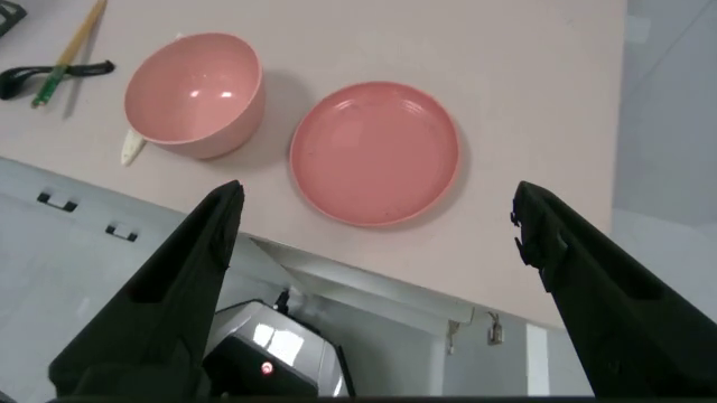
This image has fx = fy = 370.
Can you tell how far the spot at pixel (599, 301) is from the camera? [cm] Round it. Approx. 8cm
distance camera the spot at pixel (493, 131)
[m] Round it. Approx. 0.37m
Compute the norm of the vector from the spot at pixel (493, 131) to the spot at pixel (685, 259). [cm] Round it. Approx. 102cm
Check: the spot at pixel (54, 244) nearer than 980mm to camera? No
